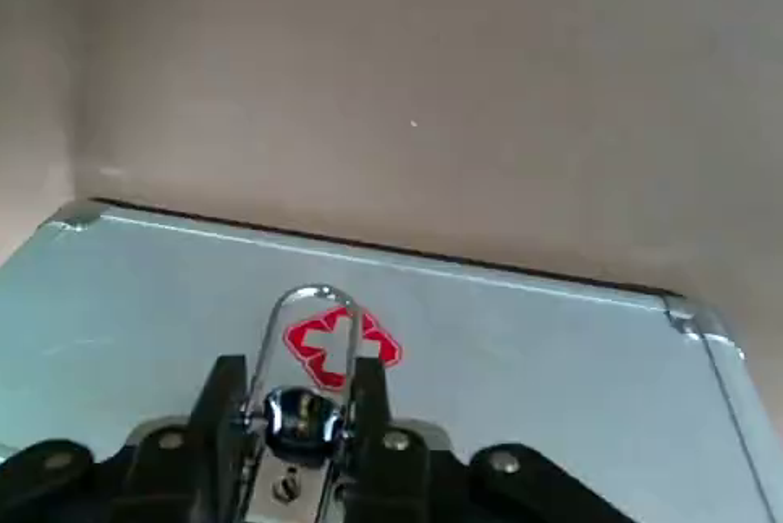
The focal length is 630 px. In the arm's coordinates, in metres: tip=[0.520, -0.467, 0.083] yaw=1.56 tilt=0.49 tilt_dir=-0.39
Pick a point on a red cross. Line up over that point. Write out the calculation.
Red cross: pixel (340, 345)
Spot straight below the gripper: (302, 390)
Gap right in the image ≈ 0.004 m
Gap up in the image ≈ -0.012 m (measured parallel to the ground, though from here the point appears above the landing spot)
Image right, in the arm's axes = (cos(yaw), sin(yaw)) = (cos(1.56), sin(1.56)) = (0.011, 1.000)
Image up, in the arm's axes = (-sin(yaw), cos(yaw)) = (-1.000, 0.011)
Move = gap right × image right + gap up × image up = 0.004 × (0.011, 1.000) + (-0.012) × (-1.000, 0.011) = (0.012, 0.004) m
Goal = tip + move = (0.520, -0.467) + (0.012, 0.004) = (0.532, -0.463) m
Distance to move = √(0.012² + 0.004²) = 0.013 m
Already lined up (within 0.02 m)? 0.013 < 0.02, so yes
